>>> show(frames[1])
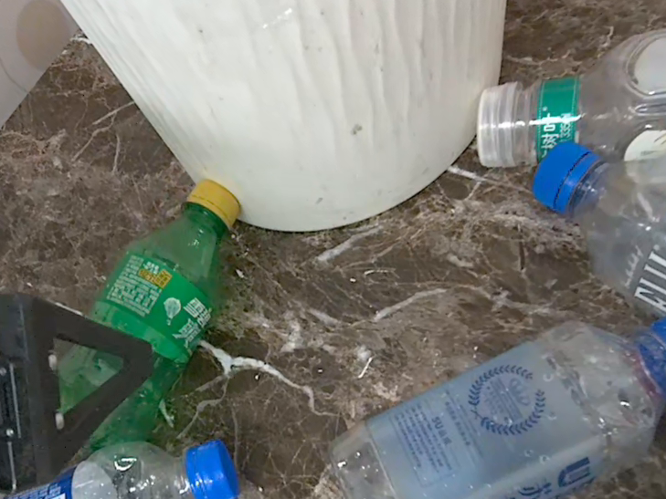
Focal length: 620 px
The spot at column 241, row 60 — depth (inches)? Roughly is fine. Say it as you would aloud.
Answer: eleven inches
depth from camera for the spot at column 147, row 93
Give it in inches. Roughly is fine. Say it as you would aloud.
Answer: twelve inches
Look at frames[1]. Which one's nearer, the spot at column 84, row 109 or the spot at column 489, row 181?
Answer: the spot at column 489, row 181
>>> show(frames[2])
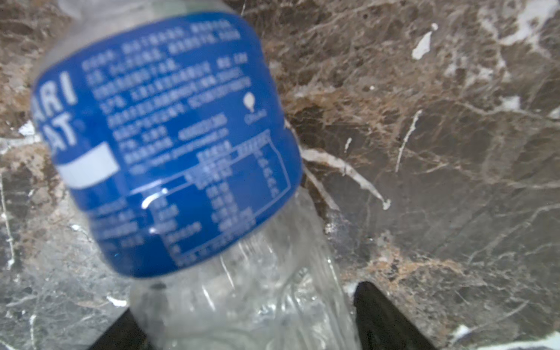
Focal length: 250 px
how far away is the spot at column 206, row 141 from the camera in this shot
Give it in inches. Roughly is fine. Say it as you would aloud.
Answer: two inches
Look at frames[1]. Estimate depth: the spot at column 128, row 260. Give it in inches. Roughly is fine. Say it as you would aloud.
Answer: thirteen inches
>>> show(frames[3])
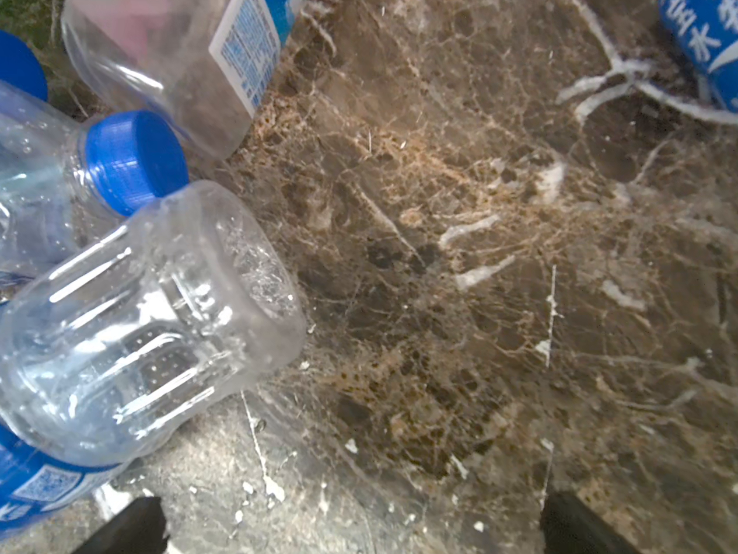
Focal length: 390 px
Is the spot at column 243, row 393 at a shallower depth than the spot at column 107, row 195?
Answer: no
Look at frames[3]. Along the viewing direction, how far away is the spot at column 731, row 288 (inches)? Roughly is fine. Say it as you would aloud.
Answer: six inches
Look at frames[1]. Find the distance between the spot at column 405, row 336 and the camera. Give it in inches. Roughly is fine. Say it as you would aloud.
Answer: thirteen inches
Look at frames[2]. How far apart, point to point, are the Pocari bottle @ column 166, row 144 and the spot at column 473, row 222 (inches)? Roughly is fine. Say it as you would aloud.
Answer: six inches
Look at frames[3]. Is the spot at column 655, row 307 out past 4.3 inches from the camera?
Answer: yes
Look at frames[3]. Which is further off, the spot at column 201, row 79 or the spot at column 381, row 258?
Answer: the spot at column 381, row 258
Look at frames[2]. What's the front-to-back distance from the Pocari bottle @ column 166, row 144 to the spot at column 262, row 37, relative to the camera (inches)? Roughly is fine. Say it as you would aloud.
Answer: two inches
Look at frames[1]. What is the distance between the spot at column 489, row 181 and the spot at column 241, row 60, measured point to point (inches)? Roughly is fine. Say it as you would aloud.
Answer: seven inches
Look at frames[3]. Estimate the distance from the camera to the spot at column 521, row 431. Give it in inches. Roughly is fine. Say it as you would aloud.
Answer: six inches
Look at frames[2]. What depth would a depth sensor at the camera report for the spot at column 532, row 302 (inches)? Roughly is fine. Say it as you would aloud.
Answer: six inches
